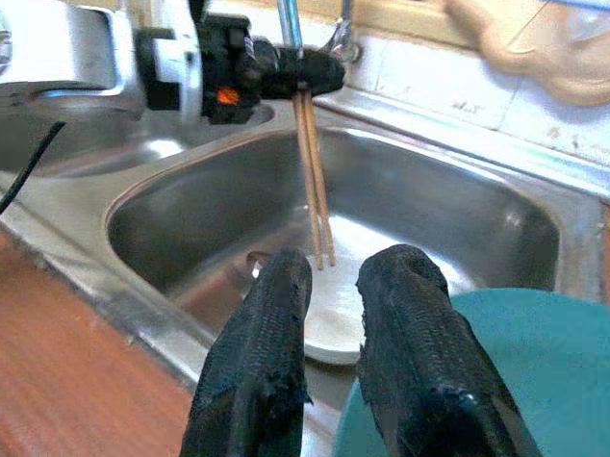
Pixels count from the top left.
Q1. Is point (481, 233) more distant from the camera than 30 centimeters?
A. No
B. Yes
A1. B

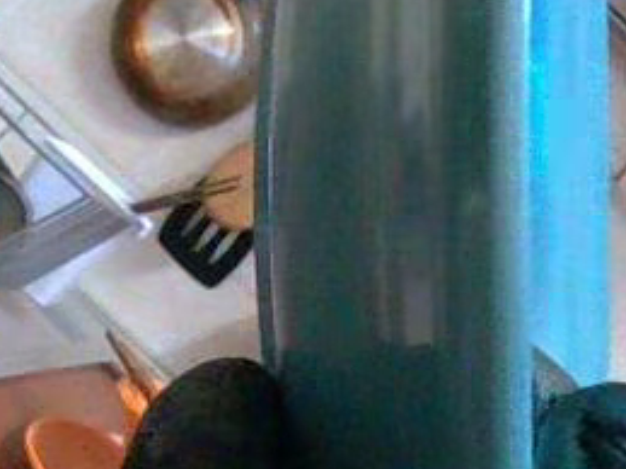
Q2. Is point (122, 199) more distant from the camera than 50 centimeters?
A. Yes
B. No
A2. A

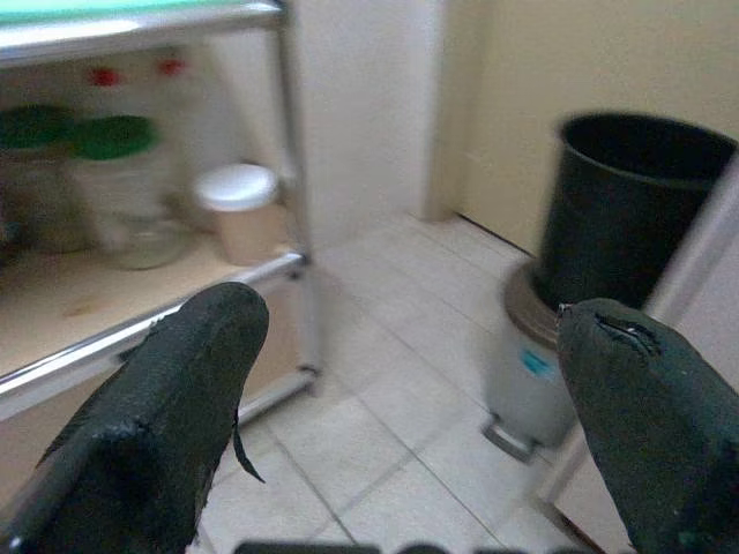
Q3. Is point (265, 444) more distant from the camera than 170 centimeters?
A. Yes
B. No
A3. B

